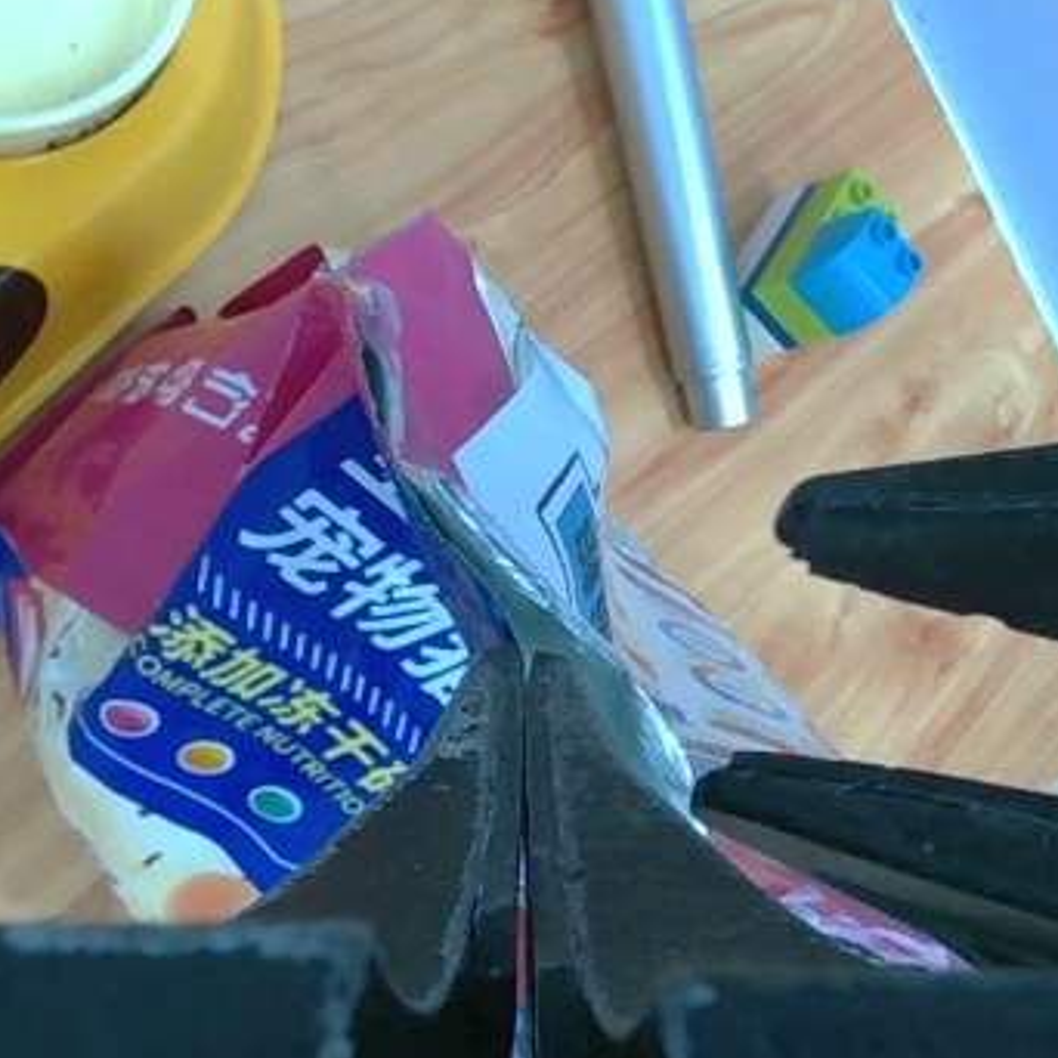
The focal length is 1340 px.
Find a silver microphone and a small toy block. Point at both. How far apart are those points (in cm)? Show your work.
Silver microphone: at (657, 81), depth ~ 49.3 cm
Small toy block: at (833, 270), depth ~ 48.8 cm
Gap across the image ~ 9.5 cm
Depth gap = 49.3 - 48.8 = 0.5 cm
Straight-line distance = sqrt(gap across the image**2 + depth gap**2) = sqrt(9.5**2 + 0.5**2) = 9.5 cm
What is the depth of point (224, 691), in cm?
26.5
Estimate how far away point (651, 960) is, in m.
0.07
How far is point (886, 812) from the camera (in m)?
0.11
